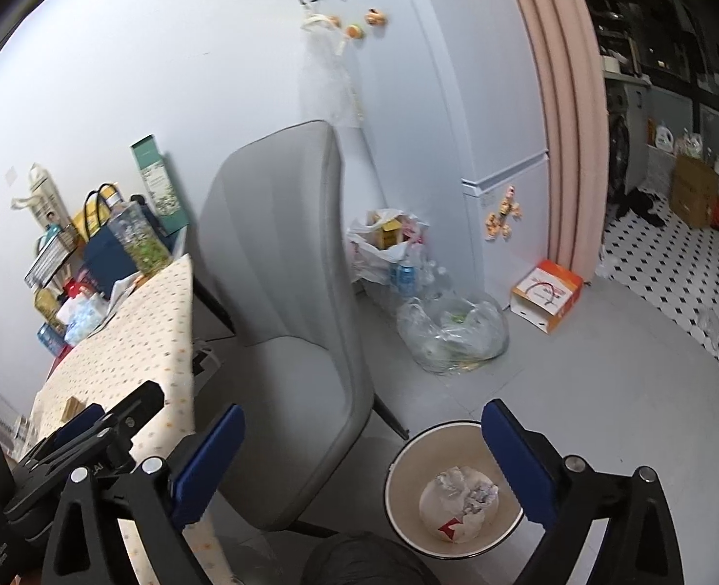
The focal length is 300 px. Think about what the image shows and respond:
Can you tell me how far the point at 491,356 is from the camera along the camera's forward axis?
898 mm

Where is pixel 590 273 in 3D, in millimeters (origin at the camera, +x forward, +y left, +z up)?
(983, -969, 101)

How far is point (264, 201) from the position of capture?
0.571m

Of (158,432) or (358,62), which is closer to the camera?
(158,432)

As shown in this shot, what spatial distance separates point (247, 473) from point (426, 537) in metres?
0.376

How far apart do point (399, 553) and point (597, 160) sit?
3.835ft

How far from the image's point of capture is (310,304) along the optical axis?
2.003 ft

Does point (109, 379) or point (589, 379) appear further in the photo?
point (589, 379)

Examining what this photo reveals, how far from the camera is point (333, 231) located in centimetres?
38.4

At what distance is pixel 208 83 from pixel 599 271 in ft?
5.888

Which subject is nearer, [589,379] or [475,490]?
[475,490]

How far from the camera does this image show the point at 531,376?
874mm

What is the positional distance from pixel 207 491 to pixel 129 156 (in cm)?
114.6

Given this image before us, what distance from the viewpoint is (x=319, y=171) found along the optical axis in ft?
1.262

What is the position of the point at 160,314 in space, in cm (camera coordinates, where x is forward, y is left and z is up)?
(43.3, 34.3, -3.1)

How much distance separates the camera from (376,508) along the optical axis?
722 millimetres

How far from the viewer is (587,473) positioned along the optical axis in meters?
0.052

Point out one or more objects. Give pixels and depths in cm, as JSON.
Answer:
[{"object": "grey chair", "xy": [284, 294], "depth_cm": 66.4}, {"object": "round bin", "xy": [401, 470], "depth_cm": 46.0}]
